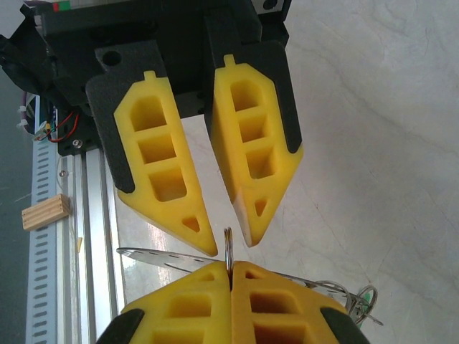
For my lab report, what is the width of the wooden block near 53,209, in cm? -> 3.1 cm
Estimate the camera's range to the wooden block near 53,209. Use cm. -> 37.8 cm
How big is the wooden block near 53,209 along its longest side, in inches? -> 2.5 in
